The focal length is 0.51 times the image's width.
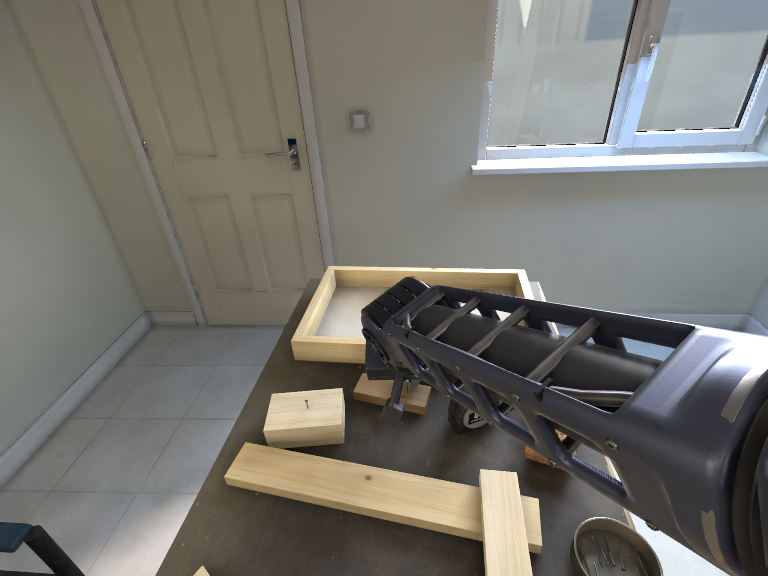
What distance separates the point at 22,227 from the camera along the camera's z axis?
171.7cm

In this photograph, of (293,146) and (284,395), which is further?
(293,146)

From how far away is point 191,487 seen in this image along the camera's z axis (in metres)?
1.572

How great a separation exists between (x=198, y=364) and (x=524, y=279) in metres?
1.907

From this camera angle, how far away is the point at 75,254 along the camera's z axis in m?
1.979

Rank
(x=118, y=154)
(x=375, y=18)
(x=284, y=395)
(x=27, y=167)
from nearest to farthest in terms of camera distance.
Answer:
(x=284, y=395) → (x=375, y=18) → (x=27, y=167) → (x=118, y=154)

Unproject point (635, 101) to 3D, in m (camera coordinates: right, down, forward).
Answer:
(1.078, -0.799, 1.725)

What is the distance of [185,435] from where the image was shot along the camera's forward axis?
178.5 centimetres

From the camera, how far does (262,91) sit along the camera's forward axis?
5.793ft

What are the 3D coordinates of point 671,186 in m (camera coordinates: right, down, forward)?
(1.313, -0.464, 1.840)

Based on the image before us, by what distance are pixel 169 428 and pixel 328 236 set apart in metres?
1.164

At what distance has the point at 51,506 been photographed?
1535mm

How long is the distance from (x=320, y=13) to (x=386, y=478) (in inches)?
68.03

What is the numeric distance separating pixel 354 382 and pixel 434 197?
56.13 inches

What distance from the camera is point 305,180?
1.960 meters

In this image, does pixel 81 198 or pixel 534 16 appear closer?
pixel 81 198

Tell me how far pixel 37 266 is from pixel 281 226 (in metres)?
1.073

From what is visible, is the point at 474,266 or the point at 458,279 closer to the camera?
the point at 458,279

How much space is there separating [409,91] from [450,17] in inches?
11.88

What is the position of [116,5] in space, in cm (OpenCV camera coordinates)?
(-108.5, -114.6, 163.3)

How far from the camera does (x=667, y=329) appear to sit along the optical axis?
19.6 centimetres

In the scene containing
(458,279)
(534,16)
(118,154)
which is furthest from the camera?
(534,16)

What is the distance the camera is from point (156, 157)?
6.419 feet
